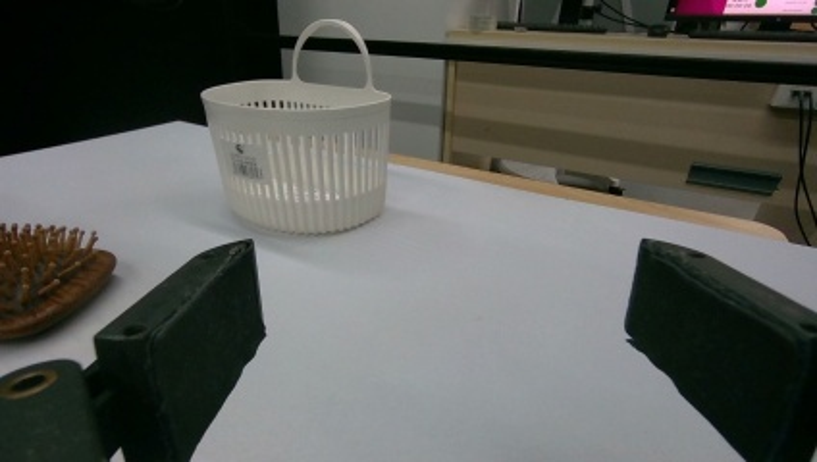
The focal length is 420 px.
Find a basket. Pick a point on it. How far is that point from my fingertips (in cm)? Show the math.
Where the fingertips would meet: at (440, 255), depth: about 11.2 cm
Basket: at (301, 156), depth: about 30.2 cm
Ahead = object depth - fingertip depth = 30.2 - 11.2 = 19.0 cm
Right of the fingertips: about -8.5 cm
Down from the fingertips: about -6.0 cm
Distance = sqrt(ahead^2 + right^2 + down^2) = sqrt(19.0^2 + (-8.5)^2 + (-6.0)^2) = 21.7 cm
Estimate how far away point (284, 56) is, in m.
1.48
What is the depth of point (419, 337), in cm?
23.2
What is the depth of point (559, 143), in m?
1.40
